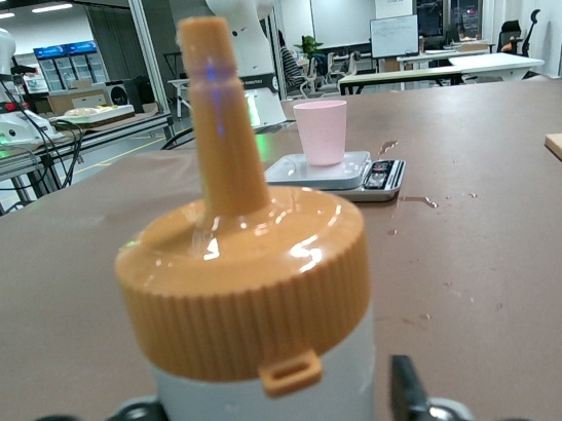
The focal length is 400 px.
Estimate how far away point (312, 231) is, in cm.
9.6
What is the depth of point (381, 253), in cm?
39.9
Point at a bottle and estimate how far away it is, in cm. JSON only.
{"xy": [257, 286], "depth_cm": 8.5}
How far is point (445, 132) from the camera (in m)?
0.857
